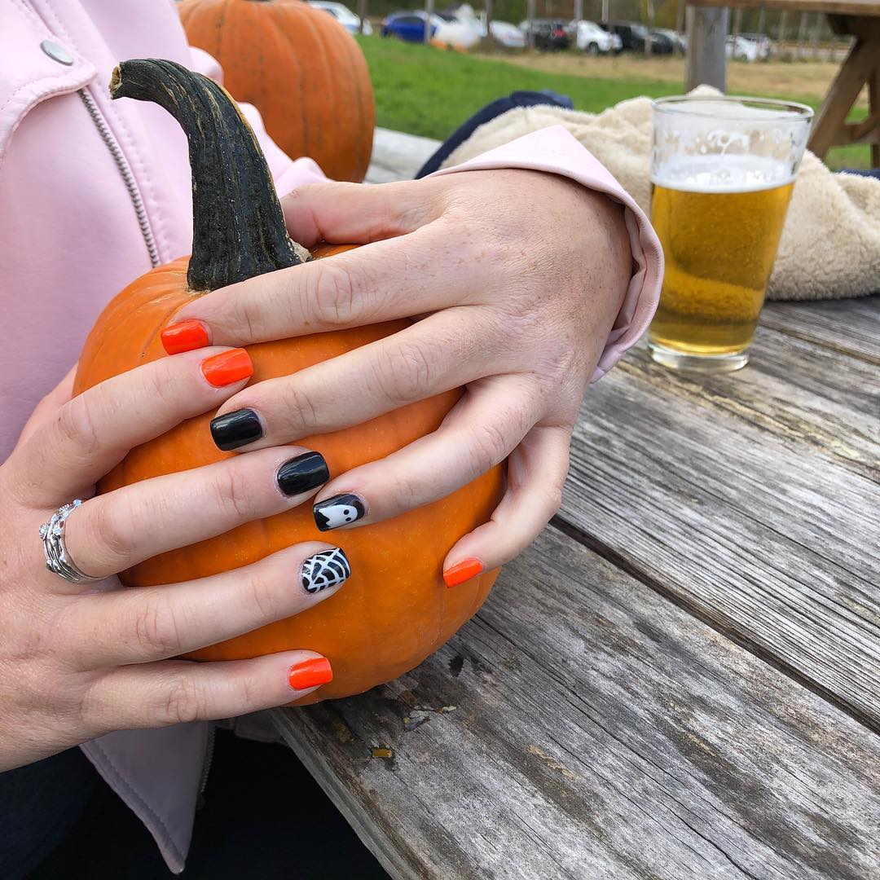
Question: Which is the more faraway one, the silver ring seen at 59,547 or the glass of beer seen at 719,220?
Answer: glass of beer

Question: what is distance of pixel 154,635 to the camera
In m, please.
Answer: 0.388

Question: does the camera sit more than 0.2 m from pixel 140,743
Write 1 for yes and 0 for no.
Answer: 1

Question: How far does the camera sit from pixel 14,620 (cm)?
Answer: 40.4

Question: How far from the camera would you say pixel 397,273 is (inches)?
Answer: 15.9

